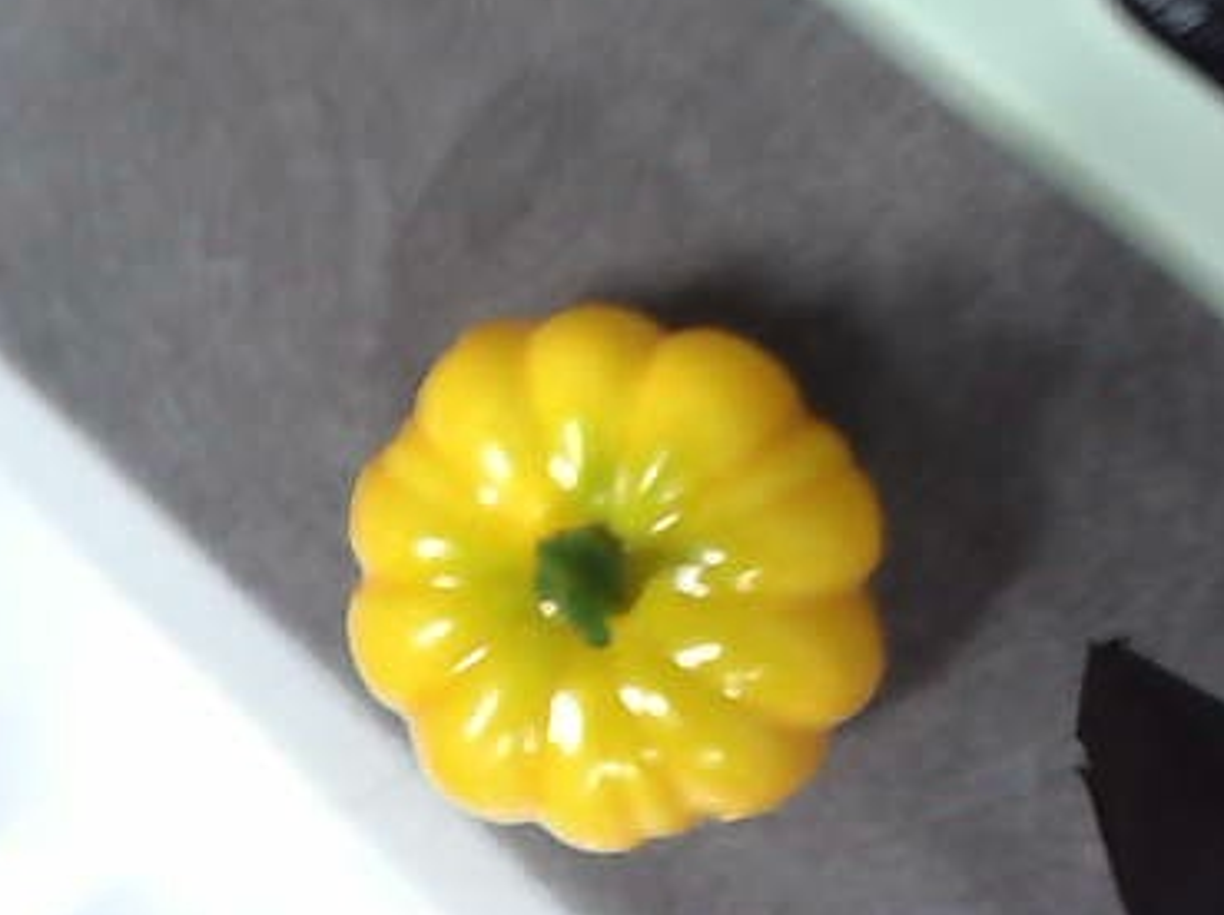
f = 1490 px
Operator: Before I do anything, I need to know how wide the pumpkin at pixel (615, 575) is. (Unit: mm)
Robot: 72 mm
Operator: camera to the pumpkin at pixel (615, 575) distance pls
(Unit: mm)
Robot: 206 mm
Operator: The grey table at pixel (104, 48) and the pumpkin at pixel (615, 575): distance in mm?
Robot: 149 mm
